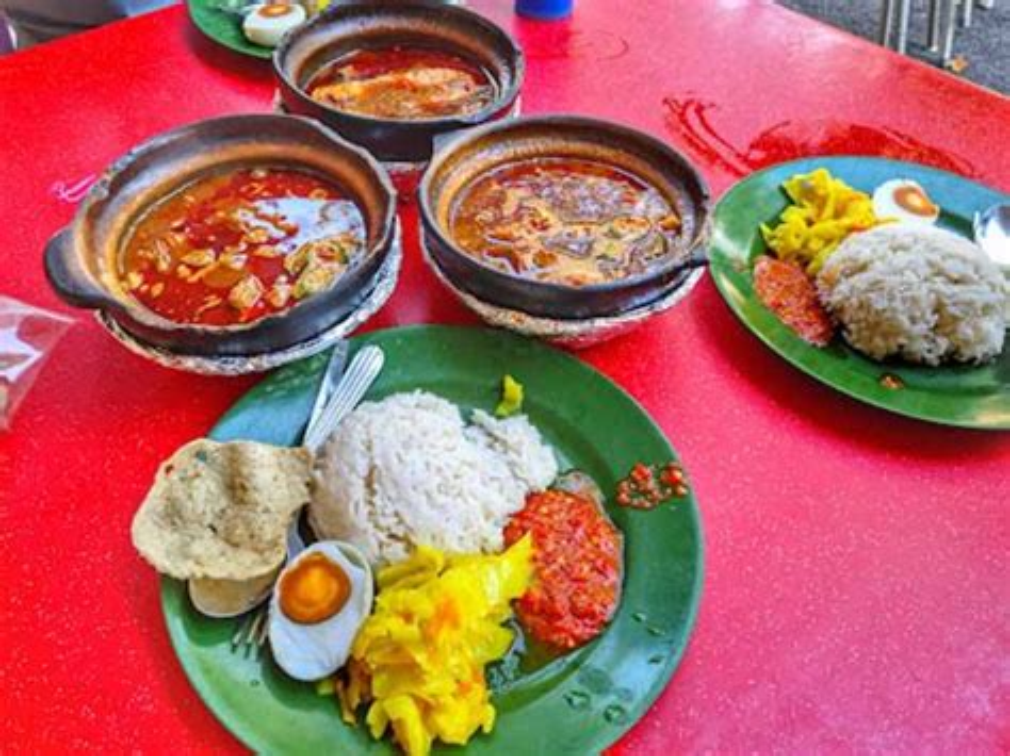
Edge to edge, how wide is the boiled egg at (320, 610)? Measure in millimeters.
40
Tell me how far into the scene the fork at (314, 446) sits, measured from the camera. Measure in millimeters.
689
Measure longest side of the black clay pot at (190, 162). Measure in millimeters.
180
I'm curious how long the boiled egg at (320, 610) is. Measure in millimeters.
61
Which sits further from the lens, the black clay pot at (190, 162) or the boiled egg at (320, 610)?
black clay pot
